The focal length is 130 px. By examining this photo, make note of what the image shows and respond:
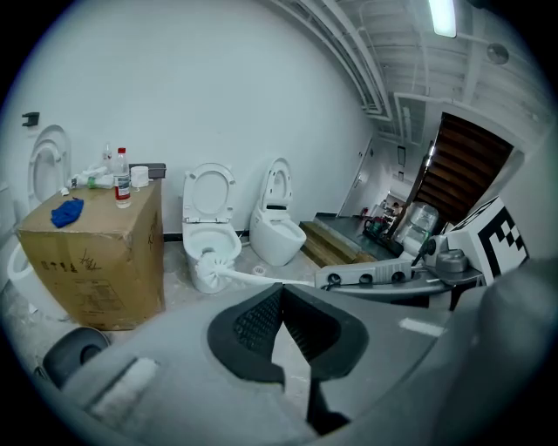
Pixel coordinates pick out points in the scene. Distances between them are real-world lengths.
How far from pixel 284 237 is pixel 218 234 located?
1.759ft

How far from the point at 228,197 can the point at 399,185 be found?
617.2 cm

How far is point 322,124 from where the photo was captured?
56.38 inches

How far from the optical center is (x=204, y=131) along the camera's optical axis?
813mm

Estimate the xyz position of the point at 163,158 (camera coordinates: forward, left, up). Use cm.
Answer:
(72.4, 86.1, 45.8)

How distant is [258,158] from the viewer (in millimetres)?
1205

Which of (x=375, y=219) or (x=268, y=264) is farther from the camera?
(x=375, y=219)

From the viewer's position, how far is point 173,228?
3.338 feet

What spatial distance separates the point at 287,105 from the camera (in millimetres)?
1071

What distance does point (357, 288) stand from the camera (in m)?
0.10

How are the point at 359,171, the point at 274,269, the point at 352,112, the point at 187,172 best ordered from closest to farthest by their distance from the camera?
the point at 187,172
the point at 274,269
the point at 352,112
the point at 359,171

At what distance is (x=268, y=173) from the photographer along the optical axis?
119.8 centimetres

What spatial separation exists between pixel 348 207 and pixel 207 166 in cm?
331.0

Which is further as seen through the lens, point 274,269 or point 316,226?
point 316,226

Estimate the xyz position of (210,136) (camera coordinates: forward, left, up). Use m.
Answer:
(0.857, 0.550, 0.668)

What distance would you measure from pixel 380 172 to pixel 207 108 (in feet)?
16.14

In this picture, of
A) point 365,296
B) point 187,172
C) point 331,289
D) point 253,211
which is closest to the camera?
point 365,296

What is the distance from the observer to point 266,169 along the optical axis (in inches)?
52.10

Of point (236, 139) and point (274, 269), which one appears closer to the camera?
point (236, 139)

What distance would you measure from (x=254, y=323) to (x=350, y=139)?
2.67 metres

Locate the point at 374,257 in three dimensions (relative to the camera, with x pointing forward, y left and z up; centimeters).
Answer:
(183.7, -152.5, -59.3)

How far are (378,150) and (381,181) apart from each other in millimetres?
1766

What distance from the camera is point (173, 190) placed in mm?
877
